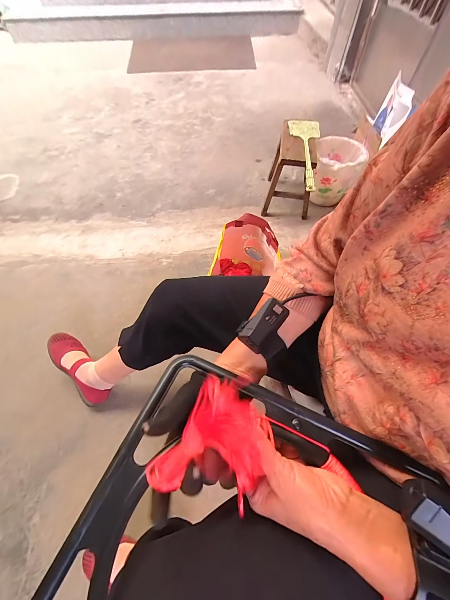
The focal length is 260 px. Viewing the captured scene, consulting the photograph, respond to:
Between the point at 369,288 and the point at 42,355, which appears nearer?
the point at 369,288

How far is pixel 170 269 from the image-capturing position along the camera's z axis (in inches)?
42.01

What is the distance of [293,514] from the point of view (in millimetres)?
225

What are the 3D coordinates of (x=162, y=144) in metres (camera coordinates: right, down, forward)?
(-0.372, -0.929, 1.538)

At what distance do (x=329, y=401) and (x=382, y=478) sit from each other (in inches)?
3.62

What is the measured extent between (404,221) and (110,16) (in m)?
2.397

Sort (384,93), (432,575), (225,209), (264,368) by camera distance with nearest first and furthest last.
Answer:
(432,575) → (264,368) → (225,209) → (384,93)

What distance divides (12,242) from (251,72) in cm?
169.0

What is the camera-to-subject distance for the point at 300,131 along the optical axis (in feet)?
3.460

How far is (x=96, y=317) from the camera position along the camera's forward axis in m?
0.952

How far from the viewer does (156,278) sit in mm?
1029

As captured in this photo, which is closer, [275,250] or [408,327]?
[408,327]

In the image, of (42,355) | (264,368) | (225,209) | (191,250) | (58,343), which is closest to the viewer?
(264,368)

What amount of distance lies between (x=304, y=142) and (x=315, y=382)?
987 mm

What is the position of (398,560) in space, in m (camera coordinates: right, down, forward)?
(0.135, 0.202, 0.200)

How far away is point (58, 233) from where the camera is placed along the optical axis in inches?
47.46

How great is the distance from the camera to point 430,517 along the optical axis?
194 millimetres

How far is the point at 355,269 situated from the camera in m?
0.265

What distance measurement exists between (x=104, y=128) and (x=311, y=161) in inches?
53.38

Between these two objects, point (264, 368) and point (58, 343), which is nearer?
point (264, 368)

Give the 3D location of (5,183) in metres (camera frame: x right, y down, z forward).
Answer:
(-1.162, -0.617, 1.364)

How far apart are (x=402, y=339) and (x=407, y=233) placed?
89 millimetres

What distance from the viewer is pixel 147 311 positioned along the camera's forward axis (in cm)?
51.1
